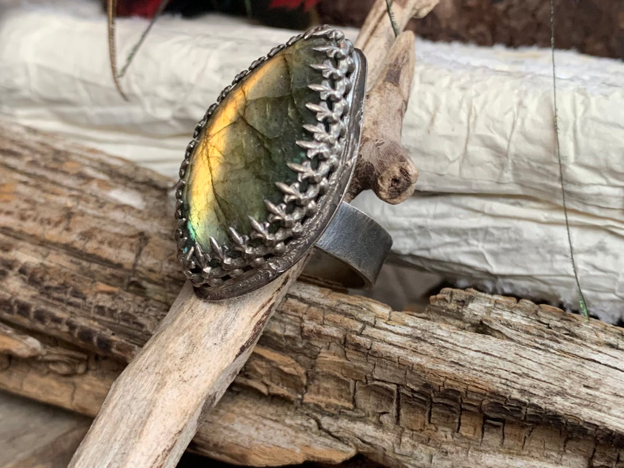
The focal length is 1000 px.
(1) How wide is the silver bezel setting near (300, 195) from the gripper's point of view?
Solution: about 0.019m
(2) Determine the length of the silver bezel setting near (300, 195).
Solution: about 0.033m
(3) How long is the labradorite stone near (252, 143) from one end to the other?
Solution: about 0.027m
